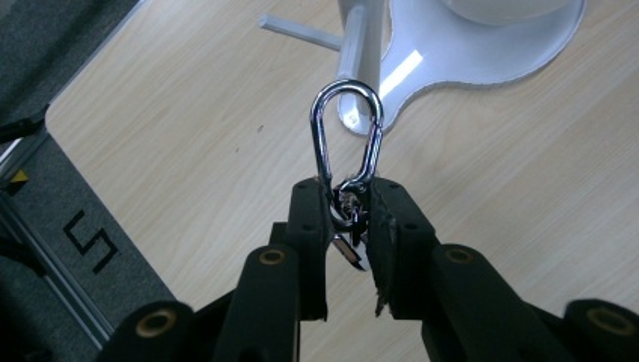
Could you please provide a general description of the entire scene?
A dark two-fingered gripper holds a shiny metal clip above a light wood-grain table. White items rest on the table near the top of the view. A dark grey floor with a black angular mark is visible on the left.
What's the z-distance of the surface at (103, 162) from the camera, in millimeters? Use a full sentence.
From where the picture was taken, the surface at (103, 162) is about 368 mm away.
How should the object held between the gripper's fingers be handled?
It should be kept firmly gripped, as its smooth metal surface could slip.
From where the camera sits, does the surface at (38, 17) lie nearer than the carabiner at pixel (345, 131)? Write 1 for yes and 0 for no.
0
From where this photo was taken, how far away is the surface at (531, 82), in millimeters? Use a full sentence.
Seen from the camera, the surface at (531, 82) lies at a depth of 301 mm.
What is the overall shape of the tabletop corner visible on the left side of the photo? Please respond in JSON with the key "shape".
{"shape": "rounded"}
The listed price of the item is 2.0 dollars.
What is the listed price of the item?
2.0 dollars
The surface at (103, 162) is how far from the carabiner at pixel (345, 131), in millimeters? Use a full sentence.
The actual distance between the carabiner at pixel (345, 131) and the surface at (103, 162) is close to 276 mm.
